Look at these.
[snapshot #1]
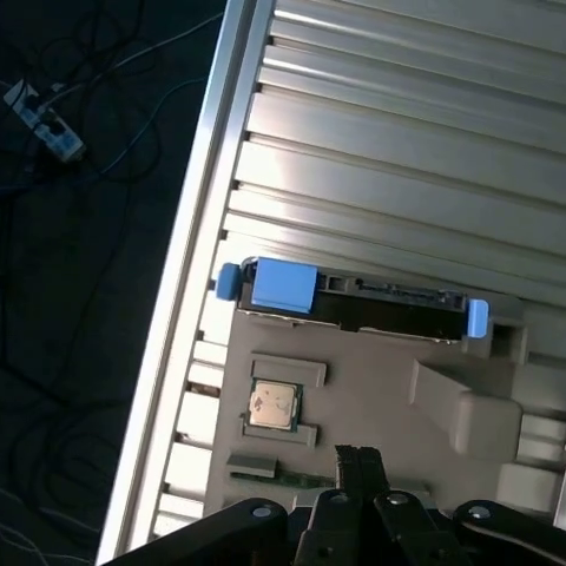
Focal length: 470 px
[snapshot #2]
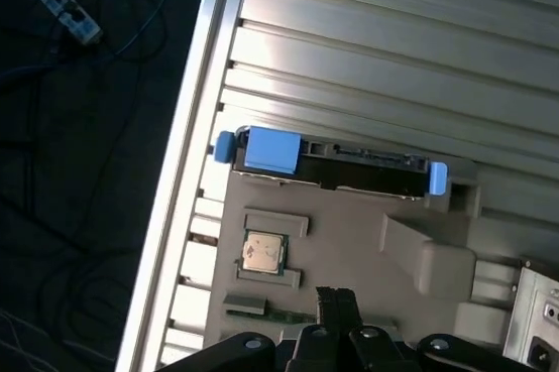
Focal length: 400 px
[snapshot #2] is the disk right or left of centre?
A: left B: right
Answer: B: right
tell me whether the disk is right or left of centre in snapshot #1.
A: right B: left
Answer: A: right
